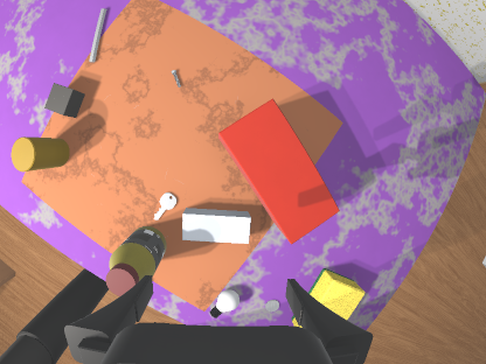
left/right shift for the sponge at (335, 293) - 148 mm right
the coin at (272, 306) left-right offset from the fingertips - 72 mm right
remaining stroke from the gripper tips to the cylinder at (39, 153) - 115 mm
